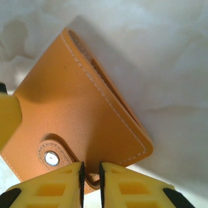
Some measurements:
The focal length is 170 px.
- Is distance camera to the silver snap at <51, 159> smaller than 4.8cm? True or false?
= false
